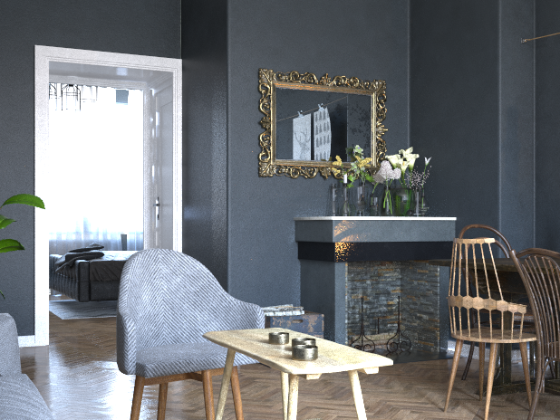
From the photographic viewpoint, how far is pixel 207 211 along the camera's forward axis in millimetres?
6038

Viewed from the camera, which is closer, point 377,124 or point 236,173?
point 236,173

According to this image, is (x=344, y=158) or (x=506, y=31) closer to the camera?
(x=506, y=31)

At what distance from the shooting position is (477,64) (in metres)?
5.46

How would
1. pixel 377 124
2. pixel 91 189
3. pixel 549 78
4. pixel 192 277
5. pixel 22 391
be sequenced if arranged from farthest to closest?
1. pixel 91 189
2. pixel 377 124
3. pixel 549 78
4. pixel 192 277
5. pixel 22 391

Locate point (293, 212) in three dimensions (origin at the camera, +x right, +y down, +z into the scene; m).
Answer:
(0.10, 0.02, 5.84)

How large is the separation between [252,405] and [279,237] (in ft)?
6.33

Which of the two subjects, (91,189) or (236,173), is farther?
(91,189)

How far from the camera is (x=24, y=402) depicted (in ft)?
7.91

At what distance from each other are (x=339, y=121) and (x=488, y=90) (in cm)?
116

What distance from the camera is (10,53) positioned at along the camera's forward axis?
6.19 metres

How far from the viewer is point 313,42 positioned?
5.93 m

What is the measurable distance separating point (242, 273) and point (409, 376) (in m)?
1.48

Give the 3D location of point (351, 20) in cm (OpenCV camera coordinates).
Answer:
(54, -143, 606)

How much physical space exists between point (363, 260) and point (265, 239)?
0.77m

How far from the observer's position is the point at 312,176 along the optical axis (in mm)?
5873

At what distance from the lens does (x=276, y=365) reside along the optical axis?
6.93ft

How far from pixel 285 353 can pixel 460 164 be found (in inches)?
144

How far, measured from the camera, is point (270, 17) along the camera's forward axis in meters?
5.80

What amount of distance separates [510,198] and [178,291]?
270cm

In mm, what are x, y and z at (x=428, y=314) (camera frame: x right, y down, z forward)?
(1081, 763, 5792)

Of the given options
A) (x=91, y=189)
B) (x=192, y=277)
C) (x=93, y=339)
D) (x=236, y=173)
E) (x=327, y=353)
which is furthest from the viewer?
(x=91, y=189)

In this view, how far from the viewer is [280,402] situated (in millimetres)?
4117
